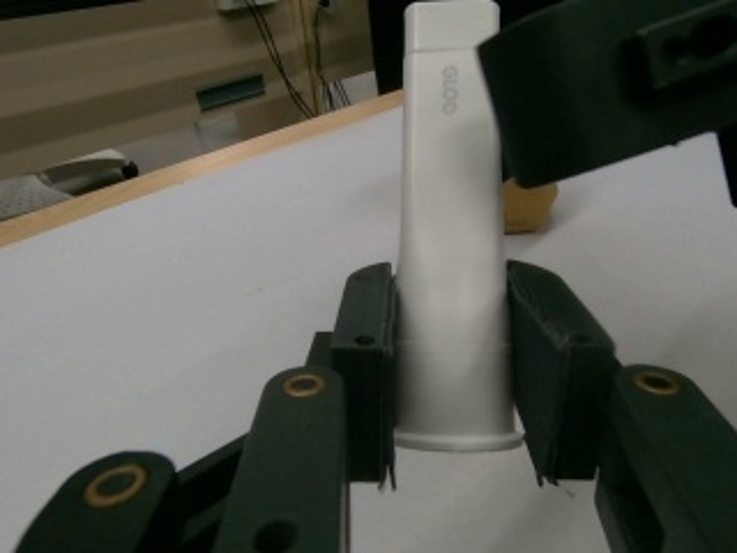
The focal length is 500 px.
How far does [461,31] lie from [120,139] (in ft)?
4.780

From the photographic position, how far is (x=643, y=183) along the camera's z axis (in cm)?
35.5

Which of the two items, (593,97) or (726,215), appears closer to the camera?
(593,97)

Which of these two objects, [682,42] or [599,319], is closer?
[682,42]

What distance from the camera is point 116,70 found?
126.0 centimetres

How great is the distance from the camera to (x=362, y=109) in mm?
594

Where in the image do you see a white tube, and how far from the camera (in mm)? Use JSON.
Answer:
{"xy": [452, 231], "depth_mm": 85}

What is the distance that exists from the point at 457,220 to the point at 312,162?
1.204 ft

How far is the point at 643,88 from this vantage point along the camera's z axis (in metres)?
0.070

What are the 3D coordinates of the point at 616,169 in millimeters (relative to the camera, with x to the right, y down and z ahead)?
(193, -83, 377)

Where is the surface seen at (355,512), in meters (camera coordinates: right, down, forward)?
(-0.004, 0.084, 0.179)

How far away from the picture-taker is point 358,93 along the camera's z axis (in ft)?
5.494

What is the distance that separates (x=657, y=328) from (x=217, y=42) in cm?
141.7

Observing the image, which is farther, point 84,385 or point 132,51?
point 132,51

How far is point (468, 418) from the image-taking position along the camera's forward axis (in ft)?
0.261

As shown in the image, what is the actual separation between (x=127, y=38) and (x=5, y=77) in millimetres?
275

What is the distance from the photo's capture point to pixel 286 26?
1442mm

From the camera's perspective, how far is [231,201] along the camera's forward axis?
38.6 centimetres
